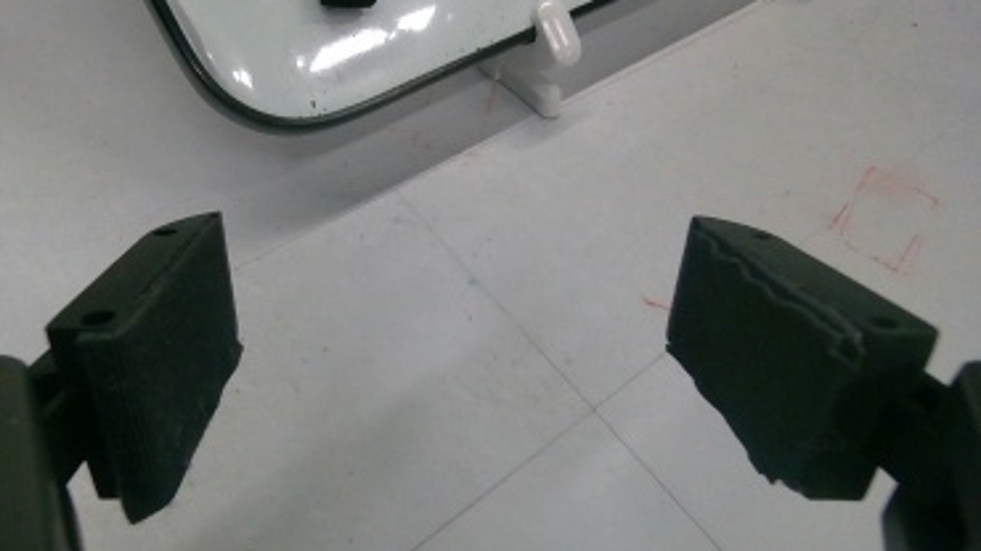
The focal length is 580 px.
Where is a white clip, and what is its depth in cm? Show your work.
Pixel: (523, 70)
Edges: (516, 93), (574, 32)
Apparent size = sqrt((574 - 516)^2 + (93 - 32)^2) = 84 px
Physical size: about 3.1 cm
Distance from the camera = focal length * physical size / apparent size = 580 * 3.1 / 84 = 21.4 cm
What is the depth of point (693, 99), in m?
0.23
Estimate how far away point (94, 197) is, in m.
0.18
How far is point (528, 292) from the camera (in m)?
0.17
